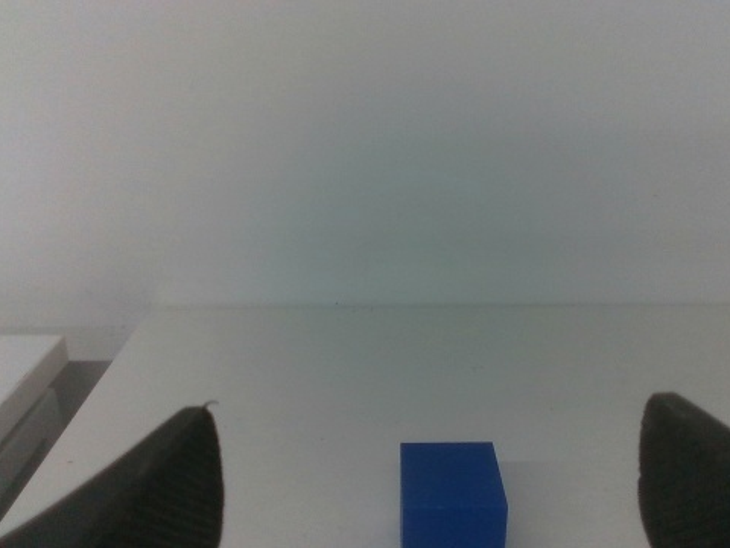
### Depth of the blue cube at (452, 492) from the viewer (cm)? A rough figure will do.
33 cm

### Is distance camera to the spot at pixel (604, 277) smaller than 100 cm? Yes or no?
Yes

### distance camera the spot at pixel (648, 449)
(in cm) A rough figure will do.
11 cm

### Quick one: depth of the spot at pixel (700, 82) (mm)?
557 mm

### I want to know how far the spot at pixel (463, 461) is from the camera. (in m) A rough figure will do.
0.35 m

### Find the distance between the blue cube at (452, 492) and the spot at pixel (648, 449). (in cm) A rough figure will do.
23 cm

